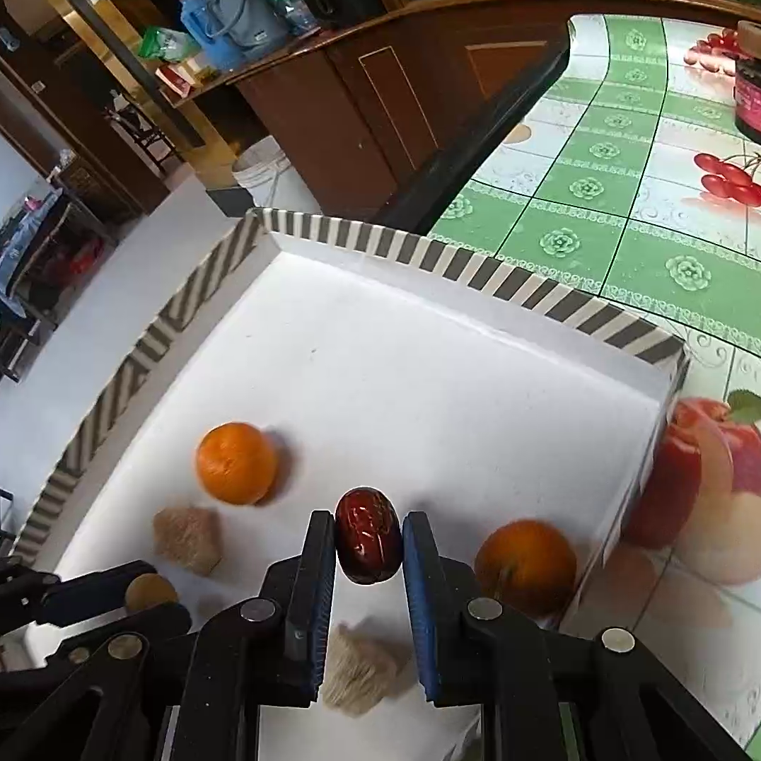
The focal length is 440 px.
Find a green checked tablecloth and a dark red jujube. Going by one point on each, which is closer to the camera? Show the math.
Green checked tablecloth: pixel (710, 281), depth ≈ 14.6 cm
Dark red jujube: pixel (368, 534), depth ≈ 11.5 cm
Depths: 11.5 < 14.6
Closer to the camera: dark red jujube
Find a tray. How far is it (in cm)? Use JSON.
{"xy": [427, 352], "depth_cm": 18.3}
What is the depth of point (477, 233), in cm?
21.6
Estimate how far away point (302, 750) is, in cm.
12.7
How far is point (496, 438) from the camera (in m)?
0.16
